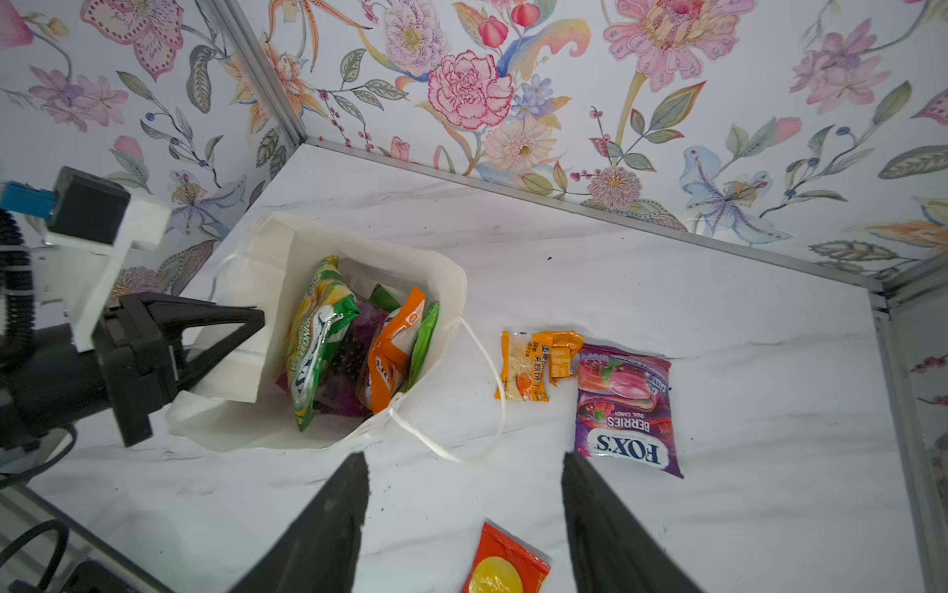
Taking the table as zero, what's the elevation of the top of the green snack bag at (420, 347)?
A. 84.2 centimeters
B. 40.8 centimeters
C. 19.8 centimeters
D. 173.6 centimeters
C. 19.8 centimeters

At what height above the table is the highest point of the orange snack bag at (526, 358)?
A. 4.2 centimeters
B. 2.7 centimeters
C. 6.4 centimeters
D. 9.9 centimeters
B. 2.7 centimeters

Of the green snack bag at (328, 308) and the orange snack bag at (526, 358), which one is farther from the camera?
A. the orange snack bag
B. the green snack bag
A. the orange snack bag

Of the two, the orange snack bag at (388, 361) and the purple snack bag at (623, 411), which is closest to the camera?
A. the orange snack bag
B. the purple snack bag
A. the orange snack bag

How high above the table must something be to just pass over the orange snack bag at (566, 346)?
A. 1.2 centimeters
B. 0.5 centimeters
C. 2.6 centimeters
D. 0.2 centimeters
C. 2.6 centimeters

